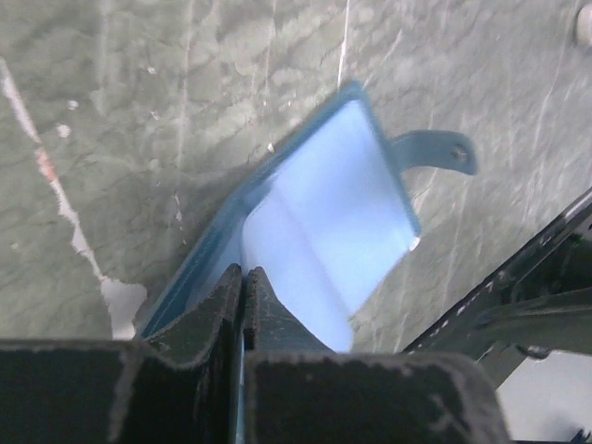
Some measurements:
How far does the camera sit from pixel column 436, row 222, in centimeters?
Around 26.8 centimeters.
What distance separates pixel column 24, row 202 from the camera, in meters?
That's 0.120 meters.
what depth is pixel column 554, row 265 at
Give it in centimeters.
38.1 centimeters, roughly.
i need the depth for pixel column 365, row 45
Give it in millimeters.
197 millimeters or so.
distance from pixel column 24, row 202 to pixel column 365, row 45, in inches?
The distance is about 6.4 inches.
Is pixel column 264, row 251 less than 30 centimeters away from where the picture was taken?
yep
